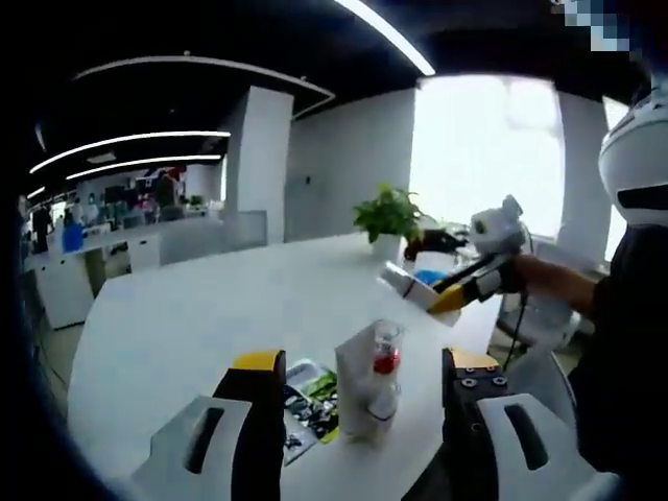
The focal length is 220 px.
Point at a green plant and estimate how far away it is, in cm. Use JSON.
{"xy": [388, 214], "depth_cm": 100.6}
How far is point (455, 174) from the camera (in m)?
2.026
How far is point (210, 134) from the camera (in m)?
3.228
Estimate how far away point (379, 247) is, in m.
1.045
